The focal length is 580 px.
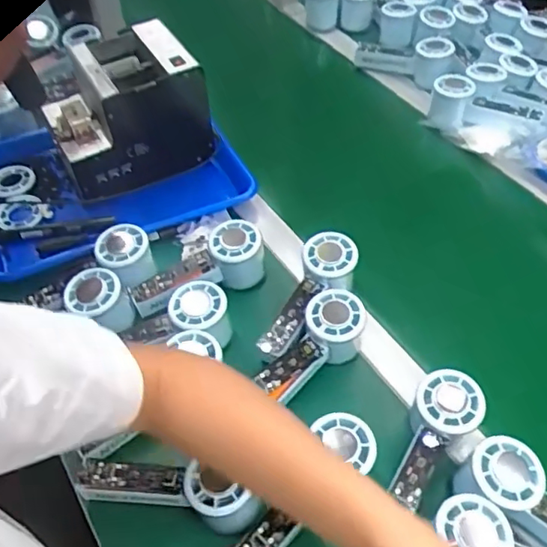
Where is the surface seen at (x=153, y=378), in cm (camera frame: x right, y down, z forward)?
(-8.0, 7.0, 38.9)

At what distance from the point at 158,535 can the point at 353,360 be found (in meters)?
0.25

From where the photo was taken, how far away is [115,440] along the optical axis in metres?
0.51

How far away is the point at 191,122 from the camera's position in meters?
0.72

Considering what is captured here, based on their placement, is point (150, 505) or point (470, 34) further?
point (470, 34)

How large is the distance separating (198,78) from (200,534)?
1.605ft

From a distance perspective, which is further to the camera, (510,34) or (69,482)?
(510,34)

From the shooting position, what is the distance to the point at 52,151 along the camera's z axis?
0.81m

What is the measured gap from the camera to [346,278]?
23.50 inches

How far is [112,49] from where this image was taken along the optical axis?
2.337ft

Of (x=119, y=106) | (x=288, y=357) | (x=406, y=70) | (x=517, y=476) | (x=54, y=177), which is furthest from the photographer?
(x=406, y=70)

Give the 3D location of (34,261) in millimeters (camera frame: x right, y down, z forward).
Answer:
(-272, -14, 660)

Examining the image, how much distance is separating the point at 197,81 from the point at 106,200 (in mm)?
184

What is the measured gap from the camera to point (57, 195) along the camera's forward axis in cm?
74.0

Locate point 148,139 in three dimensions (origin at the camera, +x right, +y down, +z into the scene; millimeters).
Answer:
(-152, -163, 709)

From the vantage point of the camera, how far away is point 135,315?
2.019ft

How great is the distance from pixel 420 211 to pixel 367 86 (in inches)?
9.46

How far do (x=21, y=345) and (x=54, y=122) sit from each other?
1.539 ft

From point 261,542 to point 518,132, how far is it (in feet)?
2.07

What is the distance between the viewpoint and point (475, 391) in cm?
50.9

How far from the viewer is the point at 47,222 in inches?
27.56

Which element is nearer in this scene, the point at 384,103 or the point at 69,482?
the point at 69,482

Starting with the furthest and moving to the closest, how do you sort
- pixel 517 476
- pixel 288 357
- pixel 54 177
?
1. pixel 54 177
2. pixel 288 357
3. pixel 517 476
